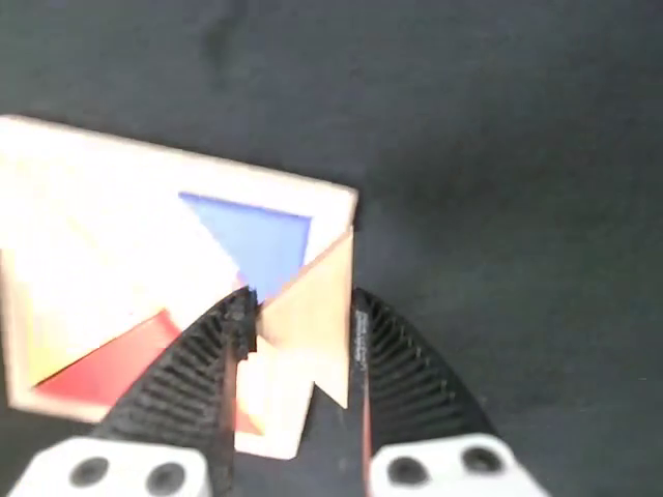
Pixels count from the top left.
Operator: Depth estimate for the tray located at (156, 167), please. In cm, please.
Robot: That's 16.2 cm.
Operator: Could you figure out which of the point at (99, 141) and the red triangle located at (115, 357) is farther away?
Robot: The red triangle located at (115, 357) is deeper.
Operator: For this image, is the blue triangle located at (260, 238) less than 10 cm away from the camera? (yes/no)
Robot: No.
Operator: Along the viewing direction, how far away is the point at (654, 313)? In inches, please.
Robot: The point at (654, 313) sits about 7.1 in away.
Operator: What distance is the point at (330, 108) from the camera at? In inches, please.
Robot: Roughly 6.1 in.
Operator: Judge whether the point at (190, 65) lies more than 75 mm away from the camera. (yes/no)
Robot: Yes.
